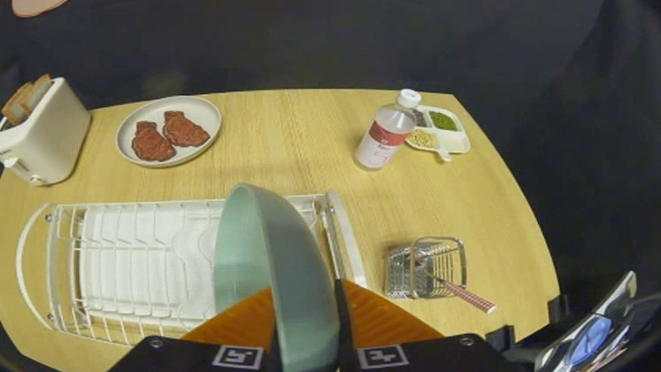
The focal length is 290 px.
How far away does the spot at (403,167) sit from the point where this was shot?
The depth is 0.535 m.

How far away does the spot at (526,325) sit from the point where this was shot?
The depth is 0.419 m.

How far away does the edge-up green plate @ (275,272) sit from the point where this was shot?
The depth is 0.108 m.

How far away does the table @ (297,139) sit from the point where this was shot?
The depth is 0.521 m.

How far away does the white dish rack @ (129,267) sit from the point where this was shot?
The depth is 0.335 m.

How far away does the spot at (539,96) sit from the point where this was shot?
The depth is 0.762 m.

